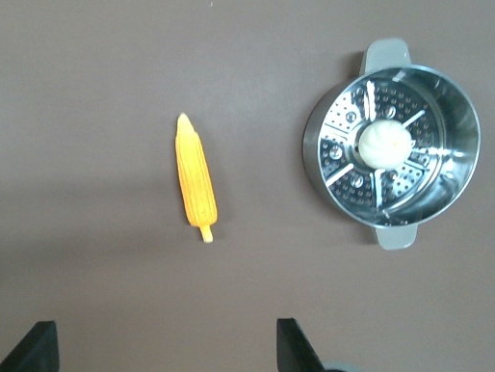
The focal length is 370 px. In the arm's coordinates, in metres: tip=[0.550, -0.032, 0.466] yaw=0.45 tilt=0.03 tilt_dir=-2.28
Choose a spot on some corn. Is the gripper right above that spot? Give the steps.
Corn: at (195, 185)
Going straight down, the gripper lands at: (190, 193)
Offset right in the image: about 0.009 m
Offset up in the image: about 0.012 m
Image right, in the arm's axes = (cos(yaw), sin(yaw)) = (cos(0.45), sin(0.45)) = (0.900, 0.435)
Image up, in the arm's axes = (-sin(yaw), cos(yaw)) = (-0.435, 0.900)
Move = offset right * image right + offset up * image up = 0.009 * (0.900, 0.435) + 0.012 * (-0.435, 0.900) = (0.003, 0.015) m
Target = tip + move = (0.550, -0.032) + (0.003, 0.015) = (0.553, -0.017) m
Distance to move = sqrt(0.003^2 + 0.015^2) = 0.015 m
Lined up (within 0.02 m)? 0.015 < 0.02, so yes
